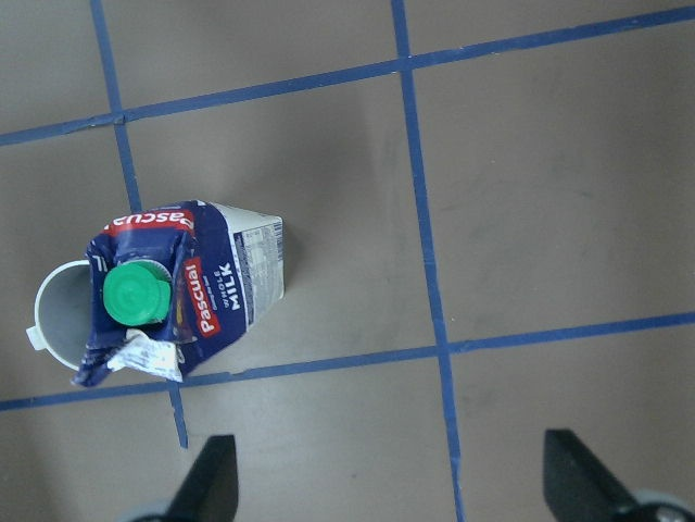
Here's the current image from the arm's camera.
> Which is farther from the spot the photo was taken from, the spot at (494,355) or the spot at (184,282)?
The spot at (494,355)
